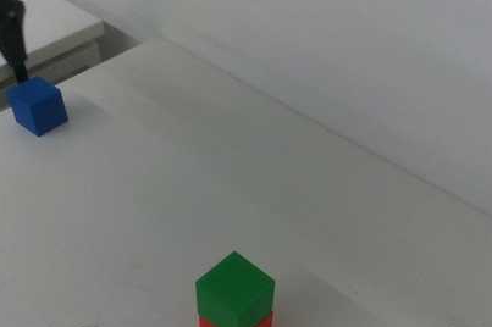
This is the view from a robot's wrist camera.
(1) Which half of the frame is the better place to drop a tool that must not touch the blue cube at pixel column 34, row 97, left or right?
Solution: right
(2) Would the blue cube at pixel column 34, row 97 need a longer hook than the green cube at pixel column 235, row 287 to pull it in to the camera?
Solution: yes
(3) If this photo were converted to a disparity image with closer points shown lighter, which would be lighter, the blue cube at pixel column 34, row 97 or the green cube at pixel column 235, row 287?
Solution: the green cube
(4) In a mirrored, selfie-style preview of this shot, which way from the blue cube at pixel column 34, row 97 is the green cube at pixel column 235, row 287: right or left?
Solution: left
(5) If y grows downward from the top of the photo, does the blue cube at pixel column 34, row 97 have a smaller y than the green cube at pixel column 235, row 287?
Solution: yes
